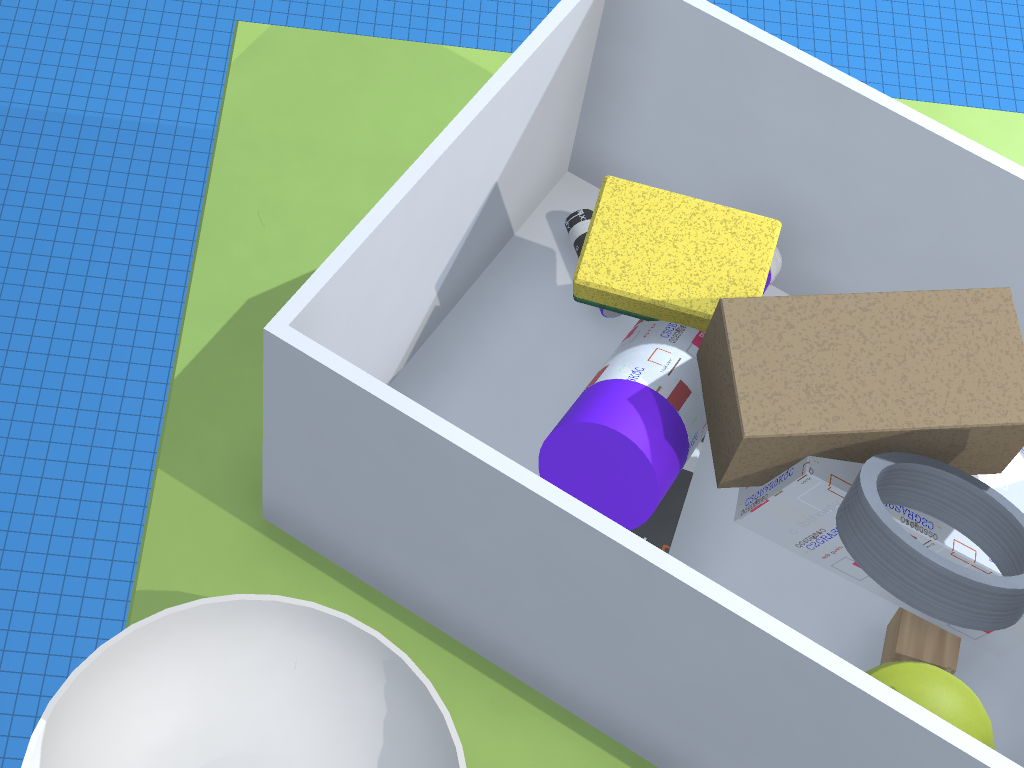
The distance between the lens and the bottle at (633, 423) is 83.1 cm.
The depth of the point at (420, 515) is 83.9 cm.
From where the picture was taken, the sponge at (670, 254) is about 88.8 cm away.
As for the box at (862, 380) and the point at (991, 85), the farther away is the point at (991, 85).
Between the point at (477, 391) and the point at (797, 416), the one that lies farther from the camera is the point at (477, 391).
From the viewpoint of this photo, the point at (590, 281) is 88.6 cm away.
